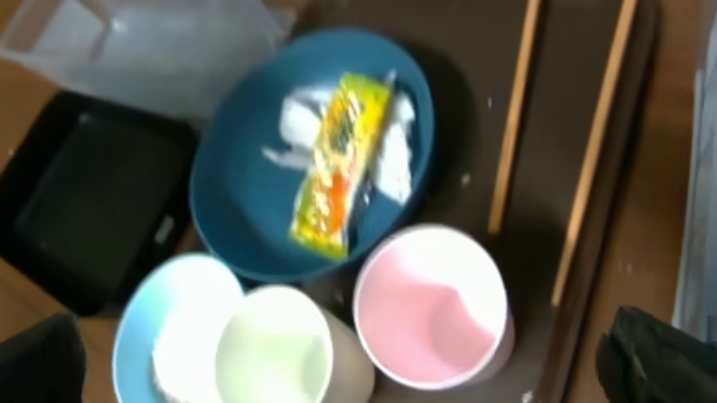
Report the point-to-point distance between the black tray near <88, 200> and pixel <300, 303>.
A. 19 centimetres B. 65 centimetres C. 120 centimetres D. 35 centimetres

D.

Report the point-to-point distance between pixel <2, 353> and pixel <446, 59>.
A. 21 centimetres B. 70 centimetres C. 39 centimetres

C.

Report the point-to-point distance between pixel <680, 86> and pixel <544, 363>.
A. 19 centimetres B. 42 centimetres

A.

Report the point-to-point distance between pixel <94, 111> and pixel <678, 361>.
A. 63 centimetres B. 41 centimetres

A.

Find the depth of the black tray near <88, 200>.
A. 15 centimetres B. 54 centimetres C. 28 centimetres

B.

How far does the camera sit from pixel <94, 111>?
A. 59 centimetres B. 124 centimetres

A.

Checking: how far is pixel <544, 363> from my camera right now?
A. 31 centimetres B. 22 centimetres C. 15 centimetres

A.

